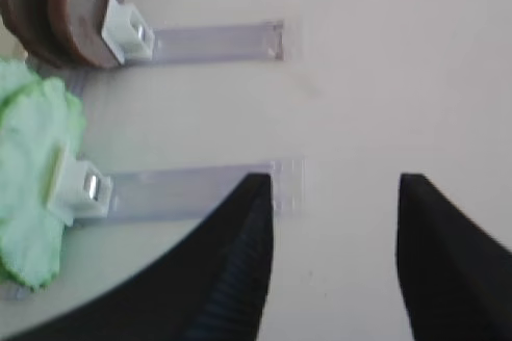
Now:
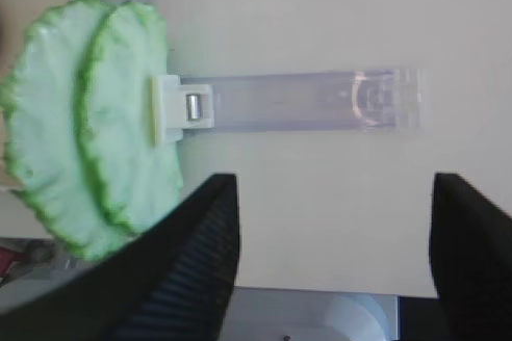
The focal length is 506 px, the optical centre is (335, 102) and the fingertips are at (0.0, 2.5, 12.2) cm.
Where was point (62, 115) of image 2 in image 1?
out of view
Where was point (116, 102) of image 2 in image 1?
[26, 136]
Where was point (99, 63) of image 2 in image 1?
[24, 96]
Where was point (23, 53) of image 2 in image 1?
out of view
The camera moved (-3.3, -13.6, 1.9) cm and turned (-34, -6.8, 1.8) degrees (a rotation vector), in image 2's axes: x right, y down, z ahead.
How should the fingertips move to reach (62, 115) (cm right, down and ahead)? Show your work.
In image 1: out of view, so can't triangulate
Depth ~ 20.2 cm
Right of the camera = (x - centre x) * depth / focal length = (62 - 335) * 20.2 / 506 = -10.9 cm
Down from the camera = (y - centre y) * depth / focal length = (115 - 102) * 20.2 / 506 = 0.5 cm
Offset = (right, down, depth) - fingertips = (-10.9, 0.5, 20.2) - (0.0, 2.5, 12.2) = (-10.9, -2.0, 8.0) cm
Between the fingers? no
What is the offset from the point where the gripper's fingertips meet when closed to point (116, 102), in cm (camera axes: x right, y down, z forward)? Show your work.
In image 1: (26, 136)
Lens distortion: small
With the camera's turn undone = (26, 136) rotated by (34, 6.8, -1.8) degrees = (64, -173)
Disparity in y = -173 - 102 = -275 px
Pixels from centre = -173 - 102 = -275 px
Depth = (focal length * move down - pixels from centre * move ahead) / disparity = (506 * (-13.6) - (-275) * 1.9) / (-275) = (-6881.6 - (-522.5)) / (-275) = -6359.1 / (-275) = 23.1 cm
Right of the camera = (x - centre x) * depth / focal length = (116 - 335) * 23.1 / 506 = -10.0 cm
Down from the camera = (y - centre y) * depth / focal length = (102 - 102) * 23.1 / 506 = 0.0 cm
Offset = (right, down, depth) - fingertips = (-10.0, 0.0, 23.1) - (0.0, 2.5, 12.2) = (-10.0, -2.5, 10.9) cm
Between the fingers? no
